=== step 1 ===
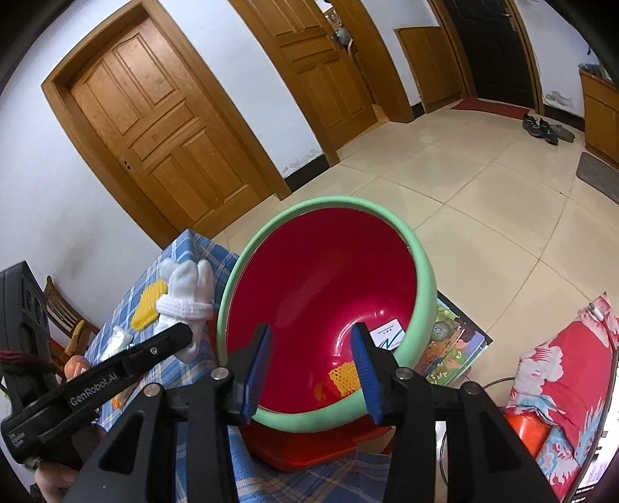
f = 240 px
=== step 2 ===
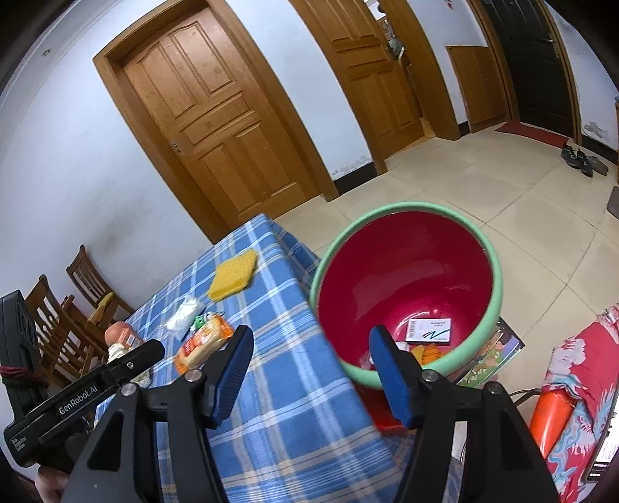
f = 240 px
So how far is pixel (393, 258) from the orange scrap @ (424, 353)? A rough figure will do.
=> 18 cm
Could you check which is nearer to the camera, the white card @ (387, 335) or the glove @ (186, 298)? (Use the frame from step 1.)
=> the glove
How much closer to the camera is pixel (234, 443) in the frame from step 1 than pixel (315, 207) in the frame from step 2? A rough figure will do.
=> 158 cm
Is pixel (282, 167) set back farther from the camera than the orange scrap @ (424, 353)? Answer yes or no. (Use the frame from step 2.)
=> yes
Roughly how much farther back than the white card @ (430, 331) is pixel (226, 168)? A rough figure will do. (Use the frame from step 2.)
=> 118 cm
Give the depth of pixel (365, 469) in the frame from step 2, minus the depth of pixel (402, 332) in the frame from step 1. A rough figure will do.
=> -25 cm
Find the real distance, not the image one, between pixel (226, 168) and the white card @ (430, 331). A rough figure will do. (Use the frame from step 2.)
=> 169 cm
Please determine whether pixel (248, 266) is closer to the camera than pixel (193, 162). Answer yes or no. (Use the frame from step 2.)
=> yes
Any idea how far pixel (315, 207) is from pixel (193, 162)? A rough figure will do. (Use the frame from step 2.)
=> 99 cm
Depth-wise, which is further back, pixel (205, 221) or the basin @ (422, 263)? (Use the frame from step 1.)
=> pixel (205, 221)
